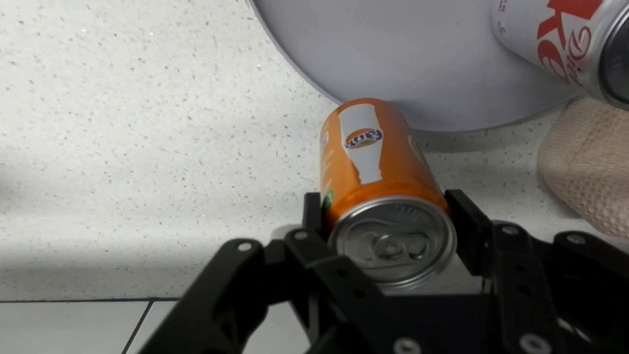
Tell me the distance from the viewpoint to the silver can at [556, 40]. (in cm) Reply in plain English.
Answer:
Approximately 15.1 centimetres.
camera to point [345, 199] longer than camera to point [95, 278]? Yes or no?
Answer:
no
Tell me the distance between the orange Fanta can at [366, 147] and the silver can at [556, 40]. (in cm) Reply in plain English.
Answer:
My estimate is 9.1 centimetres.
How far would I have to move to get from point [425, 20] to point [468, 204] in a straight line? (in cm) Reply in plain English.
Answer:
13.0 centimetres
